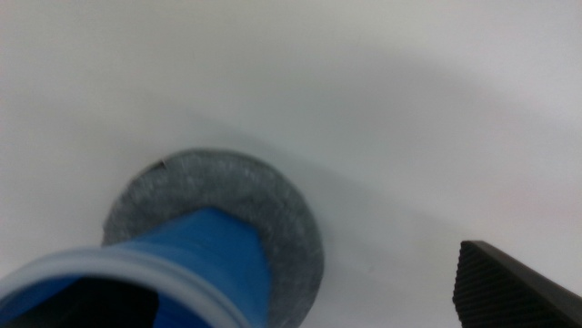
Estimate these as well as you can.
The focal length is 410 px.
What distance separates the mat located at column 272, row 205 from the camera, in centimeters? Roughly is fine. 15 cm.
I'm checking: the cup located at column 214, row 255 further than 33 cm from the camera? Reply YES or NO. NO.
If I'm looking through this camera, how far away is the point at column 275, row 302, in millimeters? 162 mm.
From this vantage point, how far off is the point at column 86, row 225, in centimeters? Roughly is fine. 16 cm.
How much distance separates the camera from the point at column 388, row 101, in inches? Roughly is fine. 6 in.
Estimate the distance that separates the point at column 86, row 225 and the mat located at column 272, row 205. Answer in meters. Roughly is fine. 0.07 m.
